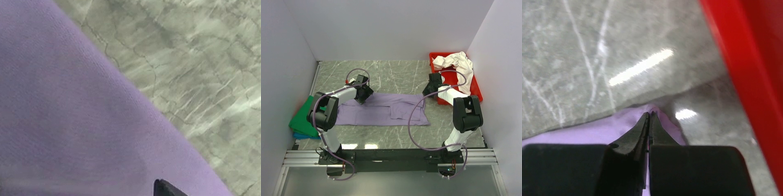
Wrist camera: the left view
<question>Relative to the camera, is the spot at (241, 64) farther off than the spot at (155, 52)?
Options: Yes | No</question>
<answer>Yes</answer>
<question>What is the depth value of the spot at (193, 99)?
Options: 17.8cm | 8.4cm | 3.9cm</question>
<answer>17.8cm</answer>
<question>Depth estimate for the spot at (249, 38), please.
Options: 17.9cm | 28.1cm</question>
<answer>17.9cm</answer>
<question>Can you estimate how far the spot at (241, 64) is from the spot at (249, 38)?</question>
<answer>1.2cm</answer>
<question>Give me the depth of the spot at (106, 84).
Options: 31.6cm | 14.7cm</question>
<answer>14.7cm</answer>
<question>Work out how much farther the spot at (179, 133) lies from the camera than the spot at (70, 105) does.
Options: 2.0cm | 1.2cm | 3.3cm | 5.4cm</question>
<answer>3.3cm</answer>
<question>Between the spot at (193, 99) and the spot at (106, 84), what's the distance?
Options: 2.7cm | 9.5cm | 5.0cm</question>
<answer>5.0cm</answer>
